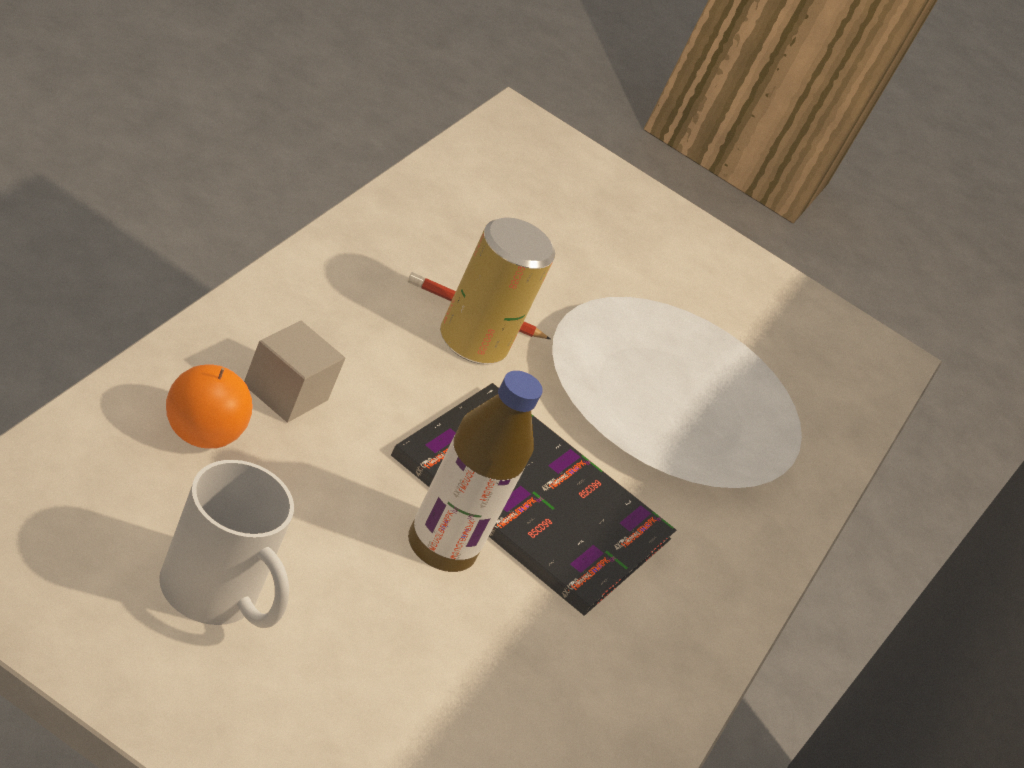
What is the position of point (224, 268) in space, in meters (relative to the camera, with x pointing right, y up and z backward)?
(-0.414, 0.166, -2.552)

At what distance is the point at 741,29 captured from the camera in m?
3.126

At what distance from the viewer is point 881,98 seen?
3792 mm

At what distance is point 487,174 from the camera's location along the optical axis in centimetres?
182.1

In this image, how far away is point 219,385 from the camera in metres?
1.347

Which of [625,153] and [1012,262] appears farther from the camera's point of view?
[1012,262]

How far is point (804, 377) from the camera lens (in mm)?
1761

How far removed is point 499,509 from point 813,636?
119.3cm

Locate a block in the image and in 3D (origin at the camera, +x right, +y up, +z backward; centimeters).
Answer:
(294,371), at (-17.3, 1.0, -140.8)

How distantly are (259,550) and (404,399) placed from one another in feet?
1.068

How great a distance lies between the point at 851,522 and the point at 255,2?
54.60 inches

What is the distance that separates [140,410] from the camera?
4.541ft

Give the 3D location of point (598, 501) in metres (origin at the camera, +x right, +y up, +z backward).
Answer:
(0.073, -0.099, -1.487)

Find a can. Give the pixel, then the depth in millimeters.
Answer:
(497, 290), 1527 millimeters

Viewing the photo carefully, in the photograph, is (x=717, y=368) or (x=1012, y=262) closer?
(x=717, y=368)

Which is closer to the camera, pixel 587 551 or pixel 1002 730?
pixel 1002 730

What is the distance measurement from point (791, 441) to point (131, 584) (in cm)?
65.9

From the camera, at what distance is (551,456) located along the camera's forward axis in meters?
1.508

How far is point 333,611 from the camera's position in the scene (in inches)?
51.36
